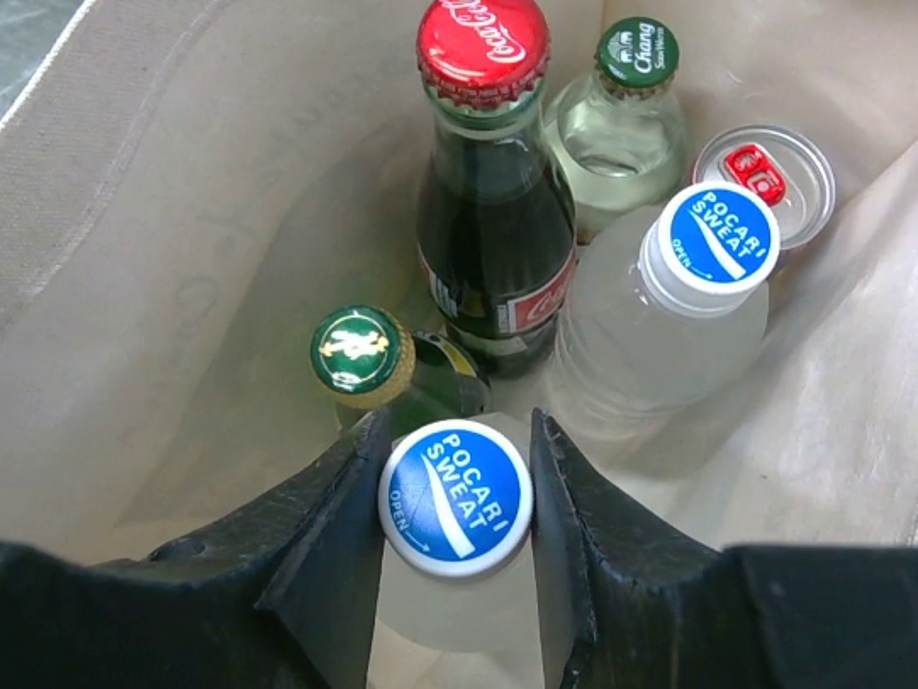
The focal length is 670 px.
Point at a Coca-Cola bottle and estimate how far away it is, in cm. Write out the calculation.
Location: (492, 199)
Endpoints: (426, 173), (564, 173)
Size in the image = 564 − 426 = 138 px
Real size ≈ 4.1 cm
Distance = focal length × real size / size in the image = 670 × 4.1 / 138 = 19.9 cm
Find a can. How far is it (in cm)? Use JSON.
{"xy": [769, 175], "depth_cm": 24.4}
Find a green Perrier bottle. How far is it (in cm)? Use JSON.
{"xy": [362, 358], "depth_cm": 17.9}
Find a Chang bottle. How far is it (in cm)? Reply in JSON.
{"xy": [623, 106], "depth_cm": 23.0}
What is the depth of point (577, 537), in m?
0.08
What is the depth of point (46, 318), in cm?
15.2
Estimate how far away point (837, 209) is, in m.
0.25
